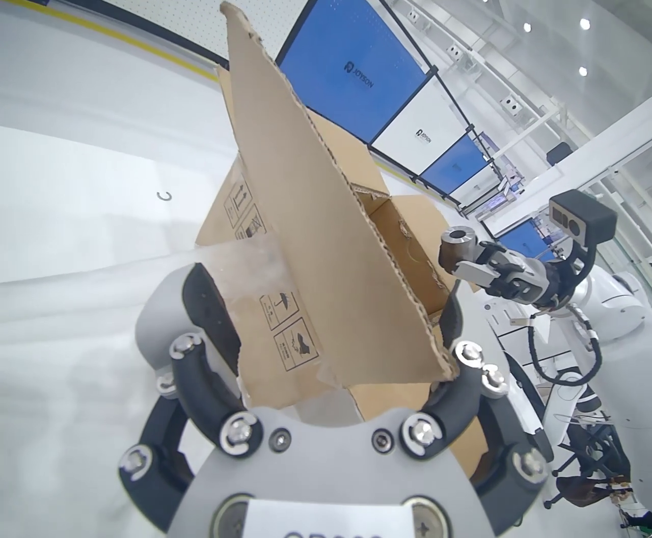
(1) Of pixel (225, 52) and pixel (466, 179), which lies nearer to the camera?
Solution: Of pixel (225, 52) and pixel (466, 179), nearest the camera position is pixel (225, 52).
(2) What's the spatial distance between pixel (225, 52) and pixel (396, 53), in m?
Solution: As the crow flies, pixel (225, 52) to pixel (396, 53) is 1.48 m.
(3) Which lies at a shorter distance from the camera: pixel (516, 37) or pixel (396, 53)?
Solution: Comparing pixel (516, 37) with pixel (396, 53), the nearer to the camera is pixel (396, 53).
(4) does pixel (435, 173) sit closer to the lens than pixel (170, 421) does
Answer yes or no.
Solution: No
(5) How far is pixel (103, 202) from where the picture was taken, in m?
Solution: The distance between the lens and pixel (103, 202) is 0.28 m.
